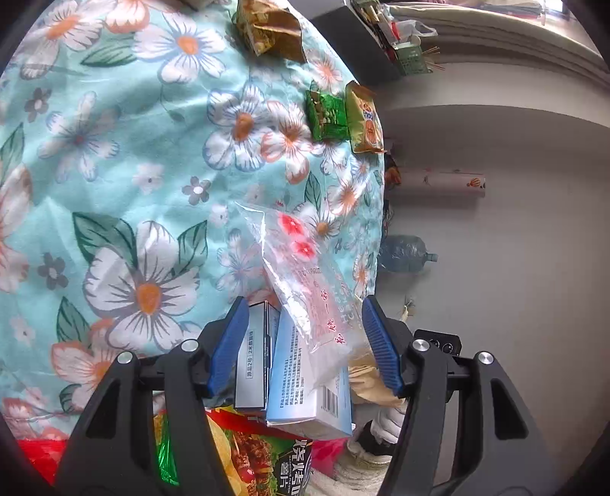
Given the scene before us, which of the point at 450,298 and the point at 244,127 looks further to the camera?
the point at 450,298

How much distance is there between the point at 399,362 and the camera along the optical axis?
7.3cm

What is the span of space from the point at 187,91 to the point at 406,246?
1527 mm

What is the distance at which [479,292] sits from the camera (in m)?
1.316

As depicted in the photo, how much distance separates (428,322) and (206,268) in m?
1.854

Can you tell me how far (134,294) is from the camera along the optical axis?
0.318 ft

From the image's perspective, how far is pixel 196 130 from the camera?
0.377 ft

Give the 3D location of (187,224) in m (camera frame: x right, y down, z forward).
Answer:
(-0.068, -0.011, 0.121)

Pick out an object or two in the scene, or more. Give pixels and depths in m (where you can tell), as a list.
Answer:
- chip bag (263, 461)
- blue box (305, 385): 0.114 m
- clear plastic bag (309, 278)

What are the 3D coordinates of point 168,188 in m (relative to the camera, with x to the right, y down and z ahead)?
(-0.075, -0.030, 0.109)

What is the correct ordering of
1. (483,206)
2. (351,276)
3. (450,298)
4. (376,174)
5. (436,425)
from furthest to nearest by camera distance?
(450,298) > (483,206) > (376,174) > (351,276) > (436,425)

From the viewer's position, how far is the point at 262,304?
0.543 feet

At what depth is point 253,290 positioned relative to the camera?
17.4 cm

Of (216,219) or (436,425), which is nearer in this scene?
(436,425)

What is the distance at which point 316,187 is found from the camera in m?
0.219

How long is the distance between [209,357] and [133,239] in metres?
0.071

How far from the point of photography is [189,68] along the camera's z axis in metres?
0.093

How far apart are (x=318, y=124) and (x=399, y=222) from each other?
1.595 m
